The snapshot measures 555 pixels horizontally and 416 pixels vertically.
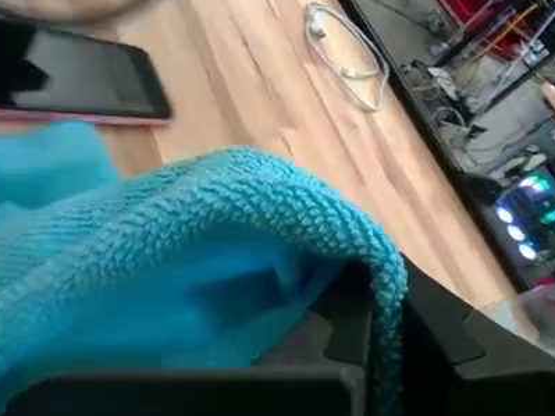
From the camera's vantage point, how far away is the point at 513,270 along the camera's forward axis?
0.525 m

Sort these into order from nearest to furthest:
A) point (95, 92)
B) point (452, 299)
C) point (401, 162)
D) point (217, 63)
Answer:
point (452, 299) < point (95, 92) < point (217, 63) < point (401, 162)

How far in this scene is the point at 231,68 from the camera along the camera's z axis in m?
0.422

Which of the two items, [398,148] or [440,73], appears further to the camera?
[440,73]

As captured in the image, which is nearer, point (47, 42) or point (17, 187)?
point (17, 187)

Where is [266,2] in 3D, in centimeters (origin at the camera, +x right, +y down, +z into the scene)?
(-1.2, -24.6, 53.8)

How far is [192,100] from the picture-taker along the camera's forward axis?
0.368 meters

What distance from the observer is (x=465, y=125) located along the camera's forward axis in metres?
2.289

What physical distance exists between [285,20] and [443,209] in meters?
0.298

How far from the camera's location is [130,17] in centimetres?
37.7

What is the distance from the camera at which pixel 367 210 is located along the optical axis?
43.0 cm

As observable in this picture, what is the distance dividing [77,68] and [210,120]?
97mm

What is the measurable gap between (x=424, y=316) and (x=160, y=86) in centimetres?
31.9

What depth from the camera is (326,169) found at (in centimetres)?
42.7

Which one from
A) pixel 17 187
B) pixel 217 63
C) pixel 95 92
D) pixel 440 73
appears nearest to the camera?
pixel 17 187

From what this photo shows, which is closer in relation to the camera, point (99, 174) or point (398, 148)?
point (99, 174)

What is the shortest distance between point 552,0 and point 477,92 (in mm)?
636

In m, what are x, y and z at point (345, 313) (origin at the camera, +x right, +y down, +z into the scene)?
(0.011, 0.017, 0.071)

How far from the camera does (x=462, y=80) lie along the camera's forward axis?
2.453 meters

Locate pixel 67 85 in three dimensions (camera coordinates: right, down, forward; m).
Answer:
(-0.132, -0.078, 0.304)

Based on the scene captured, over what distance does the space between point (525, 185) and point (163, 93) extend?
1.886 m

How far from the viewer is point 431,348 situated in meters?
0.064
